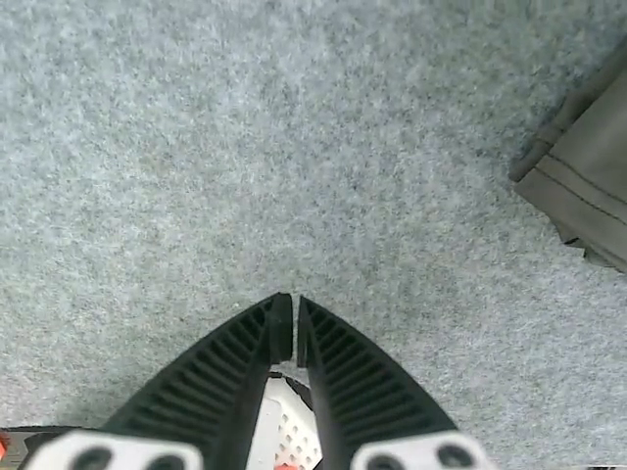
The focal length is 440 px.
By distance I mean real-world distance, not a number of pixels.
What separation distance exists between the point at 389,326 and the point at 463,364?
1.95 inches

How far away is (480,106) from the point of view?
7.25 inches

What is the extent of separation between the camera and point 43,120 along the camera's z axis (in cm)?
19.4

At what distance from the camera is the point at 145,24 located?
176 millimetres

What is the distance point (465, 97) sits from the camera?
7.19 inches

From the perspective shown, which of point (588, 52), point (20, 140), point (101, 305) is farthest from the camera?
point (101, 305)

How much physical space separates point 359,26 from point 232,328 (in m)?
0.13

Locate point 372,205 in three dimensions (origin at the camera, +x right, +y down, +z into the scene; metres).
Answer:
(0.023, -0.014, 0.206)

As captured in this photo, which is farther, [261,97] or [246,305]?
[246,305]

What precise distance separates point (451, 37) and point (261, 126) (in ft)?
0.28

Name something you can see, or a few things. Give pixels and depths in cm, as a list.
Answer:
- olive garment [588, 176]: 16.8 cm

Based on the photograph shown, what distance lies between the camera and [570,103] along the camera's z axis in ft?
0.58

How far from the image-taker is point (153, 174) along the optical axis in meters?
0.20

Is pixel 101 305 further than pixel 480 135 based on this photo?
Yes

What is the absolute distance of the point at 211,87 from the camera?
185mm

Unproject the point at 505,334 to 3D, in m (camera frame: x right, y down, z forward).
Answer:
(0.097, 0.053, 0.237)

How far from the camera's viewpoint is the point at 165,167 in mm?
202

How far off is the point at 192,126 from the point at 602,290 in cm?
21.4
